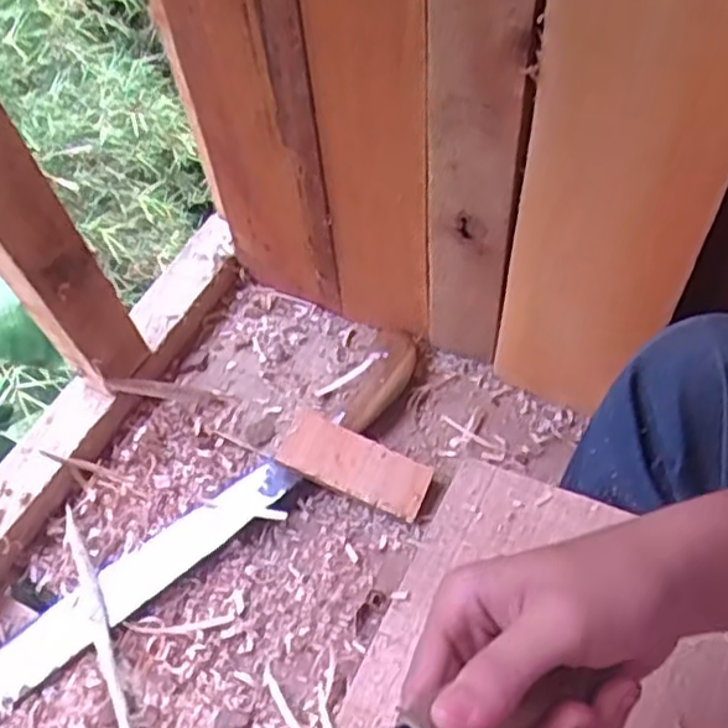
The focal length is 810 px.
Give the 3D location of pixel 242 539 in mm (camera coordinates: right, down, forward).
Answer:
(-94, 136, 629)

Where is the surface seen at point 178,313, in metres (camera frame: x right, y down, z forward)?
(-0.163, -0.044, 0.715)

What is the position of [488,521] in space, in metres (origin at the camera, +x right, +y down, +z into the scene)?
(0.069, 0.088, 0.447)

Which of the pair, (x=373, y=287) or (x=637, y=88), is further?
(x=373, y=287)

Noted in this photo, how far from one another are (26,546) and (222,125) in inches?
14.02

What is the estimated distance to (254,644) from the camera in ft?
1.943

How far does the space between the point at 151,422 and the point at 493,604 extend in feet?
1.516

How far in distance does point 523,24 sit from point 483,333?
27.6 centimetres

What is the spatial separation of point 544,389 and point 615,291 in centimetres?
13.7

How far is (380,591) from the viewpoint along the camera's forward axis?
602 mm

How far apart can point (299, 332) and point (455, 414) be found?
16.6cm

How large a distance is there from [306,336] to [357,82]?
27.8cm

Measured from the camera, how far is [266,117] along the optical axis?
1.869ft

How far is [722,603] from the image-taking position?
30.6 centimetres

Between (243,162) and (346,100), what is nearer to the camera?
(346,100)

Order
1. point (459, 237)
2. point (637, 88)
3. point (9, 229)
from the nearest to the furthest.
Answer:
point (637, 88) < point (9, 229) < point (459, 237)

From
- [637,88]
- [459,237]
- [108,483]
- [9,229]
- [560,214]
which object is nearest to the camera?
[637,88]

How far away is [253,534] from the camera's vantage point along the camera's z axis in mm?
631

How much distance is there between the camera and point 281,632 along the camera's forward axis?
1.962 feet

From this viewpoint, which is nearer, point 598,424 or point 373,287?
point 598,424

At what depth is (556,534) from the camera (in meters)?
0.431

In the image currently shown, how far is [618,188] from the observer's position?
1.413ft

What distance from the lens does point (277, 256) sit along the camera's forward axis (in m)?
0.708
